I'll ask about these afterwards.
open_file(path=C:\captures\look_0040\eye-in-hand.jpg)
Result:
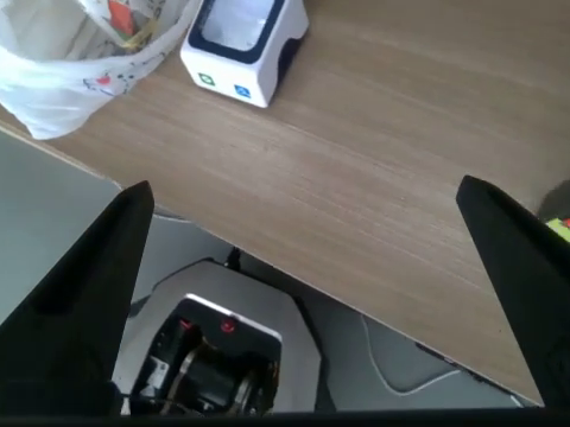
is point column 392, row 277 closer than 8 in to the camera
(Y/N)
N
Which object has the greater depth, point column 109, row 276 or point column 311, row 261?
Out of point column 109, row 276 and point column 311, row 261, the one further from the camera is point column 311, row 261.
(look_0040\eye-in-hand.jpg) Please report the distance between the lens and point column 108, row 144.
From where the picture was taken, point column 108, row 144 is about 17.8 in away.
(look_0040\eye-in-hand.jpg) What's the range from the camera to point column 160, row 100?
Measured from the camera, point column 160, row 100 is 17.8 in away.
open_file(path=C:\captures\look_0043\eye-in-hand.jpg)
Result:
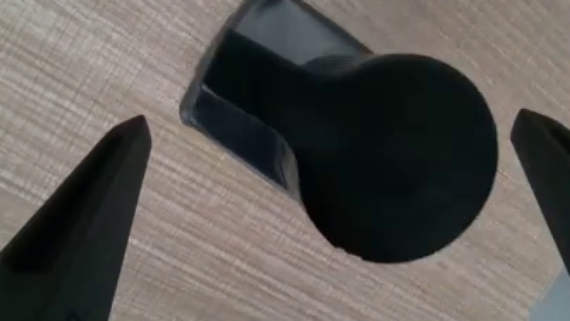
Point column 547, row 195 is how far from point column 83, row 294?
The direct distance between point column 83, row 294 and point column 547, row 195 works out to 3.9 in.
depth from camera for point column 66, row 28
Point column 66, row 28 lies at roughly 7.0 in from the camera.
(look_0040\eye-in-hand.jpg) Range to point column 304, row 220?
The camera sees point column 304, row 220 at a depth of 15.0 in.
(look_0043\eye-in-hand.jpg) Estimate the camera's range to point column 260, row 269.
The distance between the lens and point column 260, row 269 is 8.4 in.
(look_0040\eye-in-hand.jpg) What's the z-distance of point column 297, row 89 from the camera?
Relative to the camera, point column 297, row 89 sits at a depth of 16.5 in.
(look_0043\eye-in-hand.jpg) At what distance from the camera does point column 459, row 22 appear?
Along the camera's viewing axis, point column 459, row 22 is 8.2 in out.
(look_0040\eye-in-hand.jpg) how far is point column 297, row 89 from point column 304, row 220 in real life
The distance of point column 304, row 220 from point column 297, row 89 is about 5.8 in.
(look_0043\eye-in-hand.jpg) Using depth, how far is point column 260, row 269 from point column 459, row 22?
The Euclidean distance from point column 260, row 269 to point column 459, row 22 measures 5.7 in.
